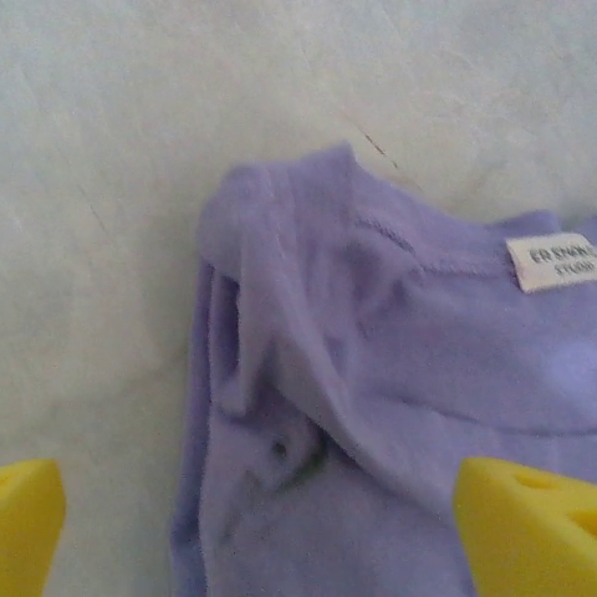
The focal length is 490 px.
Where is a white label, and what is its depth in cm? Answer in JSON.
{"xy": [562, 261], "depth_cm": 14.7}
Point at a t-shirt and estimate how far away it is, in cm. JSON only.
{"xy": [386, 374], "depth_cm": 12.6}
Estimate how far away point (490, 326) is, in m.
0.133
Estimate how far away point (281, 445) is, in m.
0.113
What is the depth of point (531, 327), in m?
0.137
